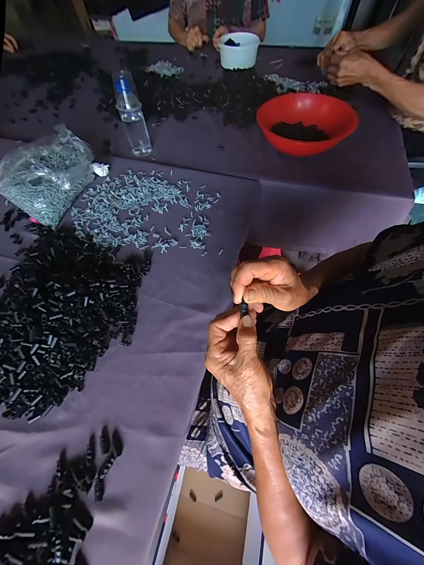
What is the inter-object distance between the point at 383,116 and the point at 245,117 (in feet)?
1.41

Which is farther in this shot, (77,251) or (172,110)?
(172,110)

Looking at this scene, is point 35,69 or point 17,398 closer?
point 17,398

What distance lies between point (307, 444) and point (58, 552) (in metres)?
0.32

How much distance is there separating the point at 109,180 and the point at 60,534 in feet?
2.14

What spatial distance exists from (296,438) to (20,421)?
385mm

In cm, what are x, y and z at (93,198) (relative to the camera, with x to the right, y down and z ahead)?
(-29.6, -21.2, 55.7)

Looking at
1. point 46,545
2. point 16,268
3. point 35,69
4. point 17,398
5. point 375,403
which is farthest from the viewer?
point 35,69

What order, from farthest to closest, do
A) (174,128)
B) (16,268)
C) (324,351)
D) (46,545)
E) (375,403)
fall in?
(174,128)
(16,268)
(46,545)
(324,351)
(375,403)

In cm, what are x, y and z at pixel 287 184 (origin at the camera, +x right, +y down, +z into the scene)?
(19.6, -25.7, 57.3)

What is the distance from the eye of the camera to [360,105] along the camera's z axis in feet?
2.29

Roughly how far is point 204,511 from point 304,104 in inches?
47.86

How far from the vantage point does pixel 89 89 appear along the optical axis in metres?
0.85

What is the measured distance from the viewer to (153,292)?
1.422 ft

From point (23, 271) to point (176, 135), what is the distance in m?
0.58

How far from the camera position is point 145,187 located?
0.56 meters

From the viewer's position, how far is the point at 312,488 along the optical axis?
0.663ft

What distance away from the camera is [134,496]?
0.995ft

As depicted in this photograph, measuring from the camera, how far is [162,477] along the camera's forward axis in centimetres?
30.8

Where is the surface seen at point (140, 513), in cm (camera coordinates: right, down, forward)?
(-9.1, 29.2, 29.6)

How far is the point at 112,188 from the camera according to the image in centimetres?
57.1

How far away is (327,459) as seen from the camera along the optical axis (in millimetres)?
196

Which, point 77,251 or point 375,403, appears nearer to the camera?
point 375,403
